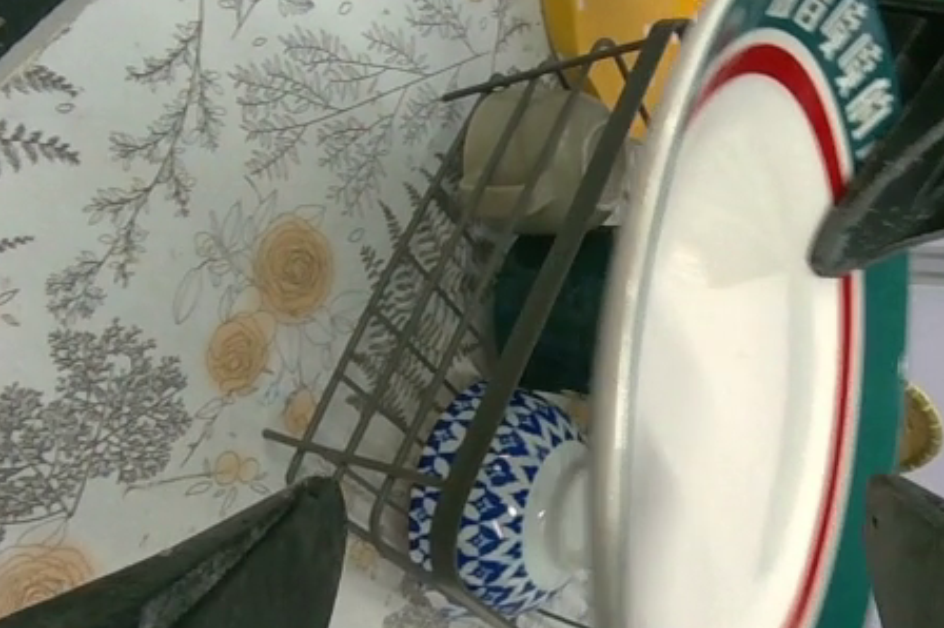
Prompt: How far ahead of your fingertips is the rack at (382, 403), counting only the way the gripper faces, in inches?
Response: 6.7 inches more.

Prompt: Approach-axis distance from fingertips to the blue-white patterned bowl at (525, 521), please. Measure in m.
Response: 0.125 metres ahead.

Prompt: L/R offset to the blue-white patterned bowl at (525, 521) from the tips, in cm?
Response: 3.4 centimetres left or so.

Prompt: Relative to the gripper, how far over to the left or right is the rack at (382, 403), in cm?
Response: My estimate is 9.8 centimetres left.

